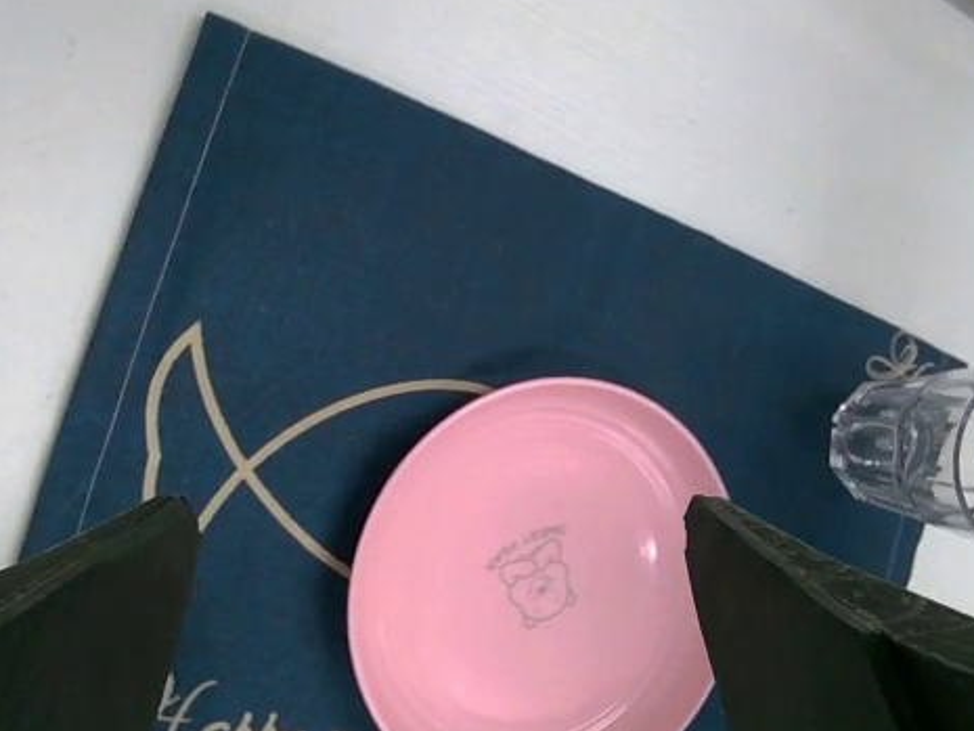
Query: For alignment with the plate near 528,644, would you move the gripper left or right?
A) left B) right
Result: B
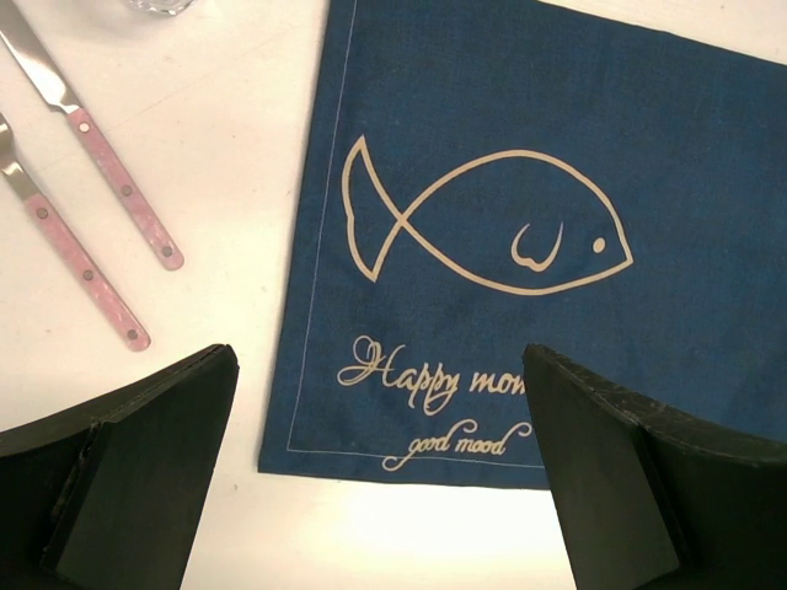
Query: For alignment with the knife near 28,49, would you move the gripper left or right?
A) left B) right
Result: A
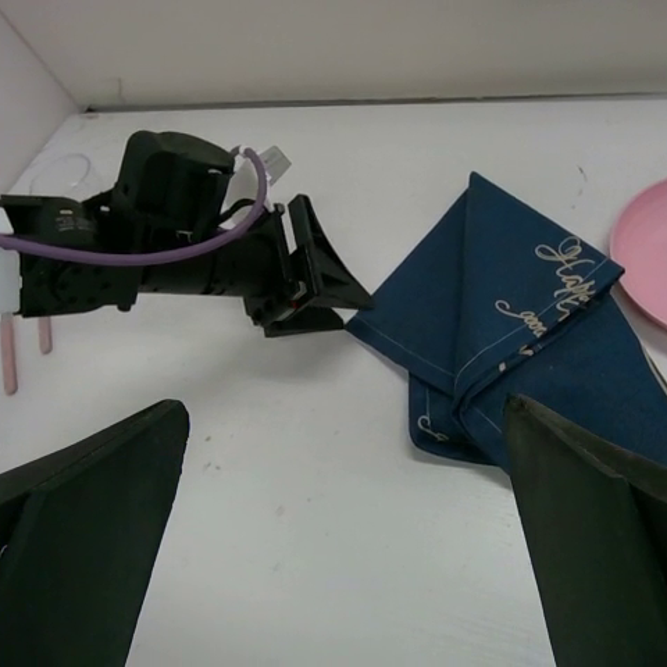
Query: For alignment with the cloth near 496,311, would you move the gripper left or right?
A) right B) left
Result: A
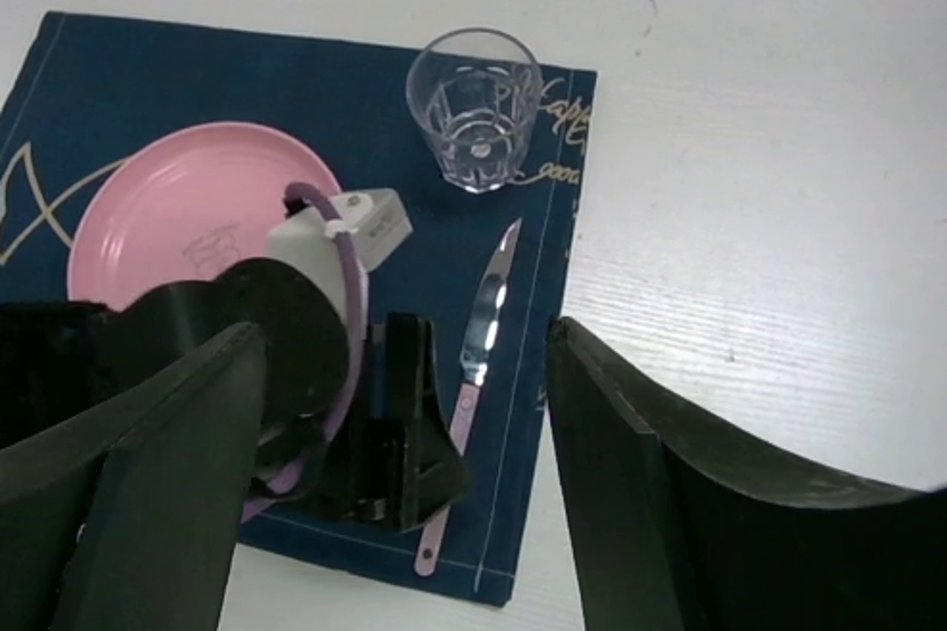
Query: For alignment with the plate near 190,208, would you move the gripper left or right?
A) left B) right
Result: A
